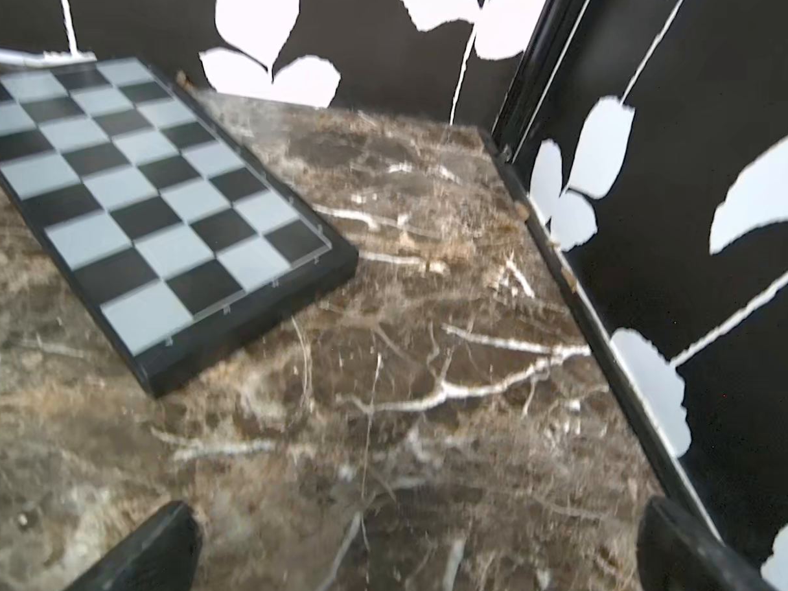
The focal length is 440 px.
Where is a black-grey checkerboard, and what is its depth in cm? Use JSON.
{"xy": [189, 249], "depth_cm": 26.3}
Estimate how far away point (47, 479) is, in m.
0.197
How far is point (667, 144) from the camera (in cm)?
36.4
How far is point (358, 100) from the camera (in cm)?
51.2
